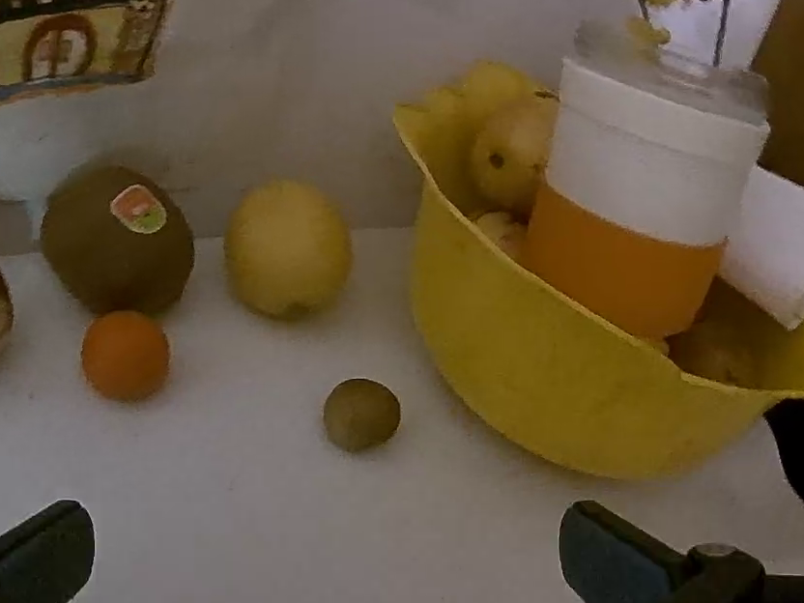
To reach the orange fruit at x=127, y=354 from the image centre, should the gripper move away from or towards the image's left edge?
towards
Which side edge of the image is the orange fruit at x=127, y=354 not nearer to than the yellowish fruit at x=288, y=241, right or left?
right
